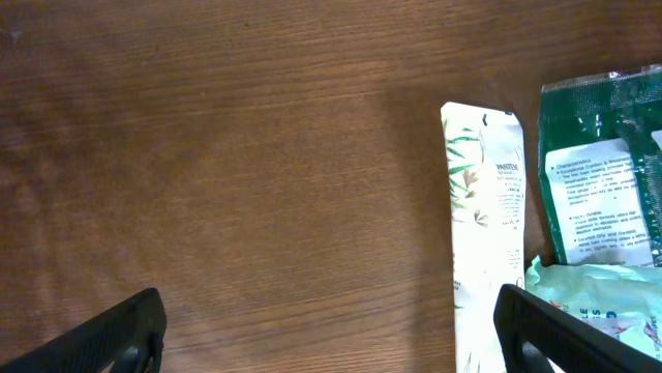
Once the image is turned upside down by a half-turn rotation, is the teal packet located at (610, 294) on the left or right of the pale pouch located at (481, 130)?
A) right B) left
B)
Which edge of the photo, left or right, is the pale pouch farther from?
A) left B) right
A)
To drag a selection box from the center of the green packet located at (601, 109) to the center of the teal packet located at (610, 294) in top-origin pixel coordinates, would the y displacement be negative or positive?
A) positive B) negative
A)
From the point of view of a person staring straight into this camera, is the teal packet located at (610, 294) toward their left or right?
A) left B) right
A)
